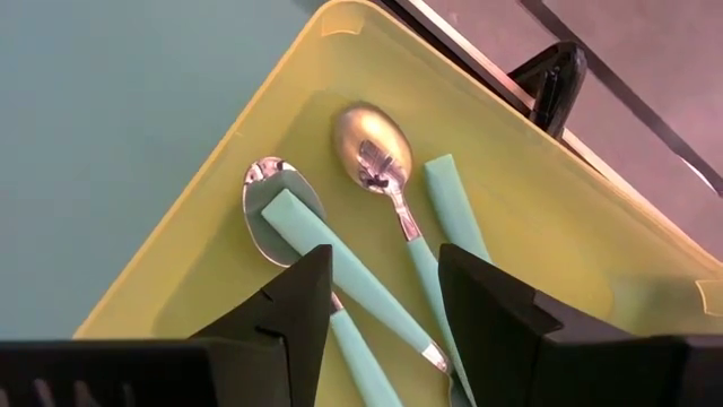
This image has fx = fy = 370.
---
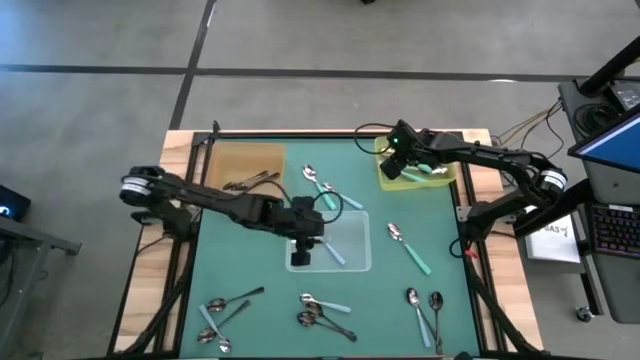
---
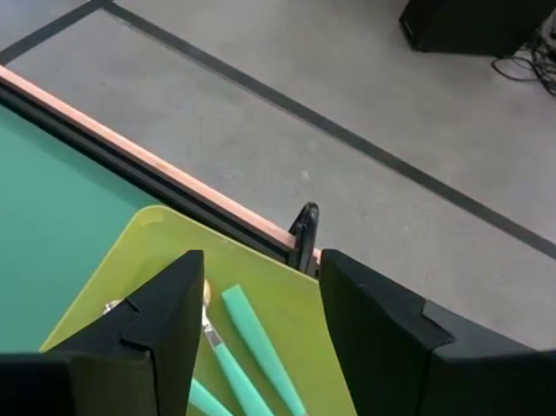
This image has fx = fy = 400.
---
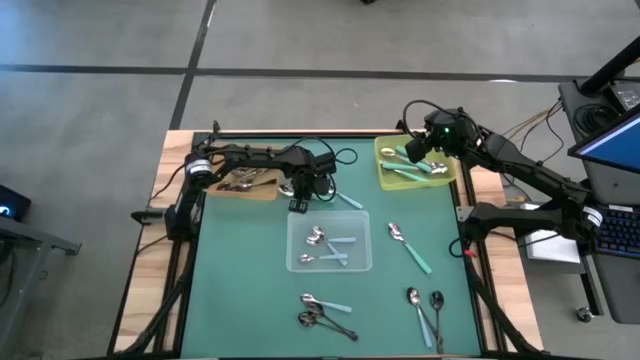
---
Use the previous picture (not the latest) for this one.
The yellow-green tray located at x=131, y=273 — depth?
320 mm
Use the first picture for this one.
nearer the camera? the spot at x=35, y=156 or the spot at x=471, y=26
the spot at x=35, y=156
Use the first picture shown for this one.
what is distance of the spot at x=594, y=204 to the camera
184 mm
